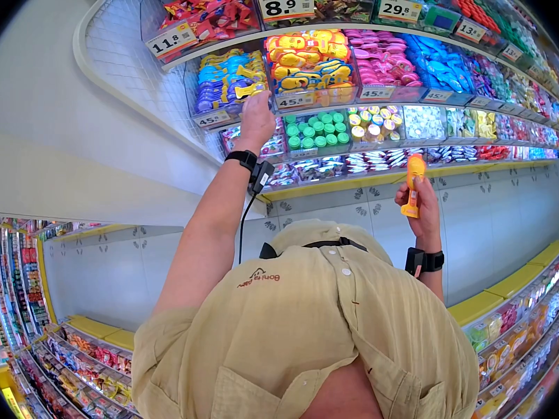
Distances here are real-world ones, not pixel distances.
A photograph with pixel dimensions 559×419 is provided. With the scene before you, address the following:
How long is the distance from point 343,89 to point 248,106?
241 millimetres

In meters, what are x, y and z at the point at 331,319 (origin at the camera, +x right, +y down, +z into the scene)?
(0.045, 0.094, 0.163)

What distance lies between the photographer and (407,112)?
25.94 inches

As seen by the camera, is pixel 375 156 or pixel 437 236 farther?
pixel 375 156

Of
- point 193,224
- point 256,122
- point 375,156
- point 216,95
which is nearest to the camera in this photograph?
point 193,224

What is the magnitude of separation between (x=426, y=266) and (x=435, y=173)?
4.562 ft

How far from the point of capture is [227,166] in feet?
1.230

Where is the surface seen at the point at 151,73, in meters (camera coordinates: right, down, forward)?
(-0.255, -0.277, 0.310)

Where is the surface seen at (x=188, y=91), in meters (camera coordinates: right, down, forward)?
(-0.241, -0.317, 0.476)

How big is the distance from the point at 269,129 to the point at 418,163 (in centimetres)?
31.2

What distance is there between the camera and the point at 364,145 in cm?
69.8

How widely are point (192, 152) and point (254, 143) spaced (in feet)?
0.587

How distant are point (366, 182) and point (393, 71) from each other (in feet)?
3.312

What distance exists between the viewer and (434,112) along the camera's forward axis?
0.641 metres

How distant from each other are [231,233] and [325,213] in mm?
1189

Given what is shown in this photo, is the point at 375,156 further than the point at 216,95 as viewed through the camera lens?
Yes

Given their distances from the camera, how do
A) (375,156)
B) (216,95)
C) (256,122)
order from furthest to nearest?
1. (375,156)
2. (216,95)
3. (256,122)

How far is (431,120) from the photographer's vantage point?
2.114ft

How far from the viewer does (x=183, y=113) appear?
460 mm

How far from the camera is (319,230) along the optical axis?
405 mm

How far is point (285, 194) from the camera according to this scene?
1394 millimetres

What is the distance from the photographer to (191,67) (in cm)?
48.7

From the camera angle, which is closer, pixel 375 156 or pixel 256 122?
pixel 256 122
